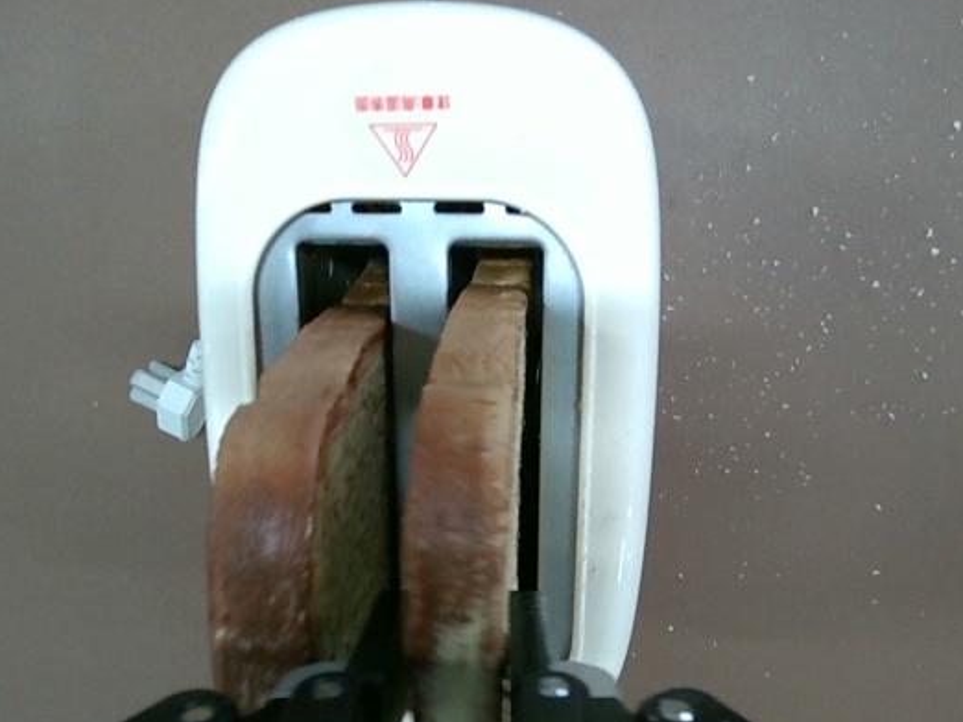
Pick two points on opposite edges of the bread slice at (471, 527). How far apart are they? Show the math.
True size ≈ 2.2 cm
Endpoints: (402, 524), (515, 529)
Size in the image = √((515 − 402)² + (529 − 524)²) = 113 px
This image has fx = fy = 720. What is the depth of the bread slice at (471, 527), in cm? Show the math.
Distance from the camera = focal length × true size / size in the image = 720 × 2.2 / 113 = 14.0 cm
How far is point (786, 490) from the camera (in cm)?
36.0
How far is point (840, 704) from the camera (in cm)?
38.2
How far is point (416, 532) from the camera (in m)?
0.14
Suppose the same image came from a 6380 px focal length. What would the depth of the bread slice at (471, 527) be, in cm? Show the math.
Distance from the camera = focal length × true size / size in the image = 6380 × 2.2 / 113 = 124.2 cm
